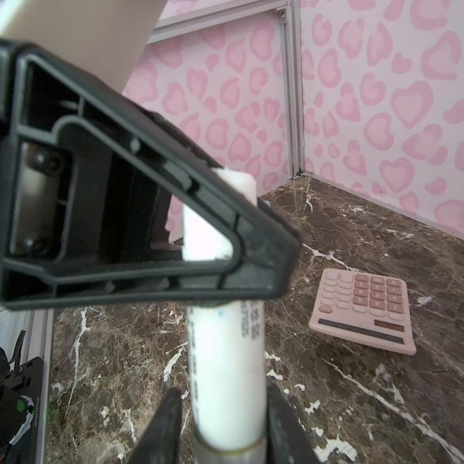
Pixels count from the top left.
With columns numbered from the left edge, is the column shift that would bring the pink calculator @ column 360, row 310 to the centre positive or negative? negative
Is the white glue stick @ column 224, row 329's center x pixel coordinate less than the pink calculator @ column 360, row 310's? yes
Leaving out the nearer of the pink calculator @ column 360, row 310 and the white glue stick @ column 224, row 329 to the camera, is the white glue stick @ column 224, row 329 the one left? no
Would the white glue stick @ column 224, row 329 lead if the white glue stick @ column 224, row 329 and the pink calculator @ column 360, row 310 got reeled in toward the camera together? yes
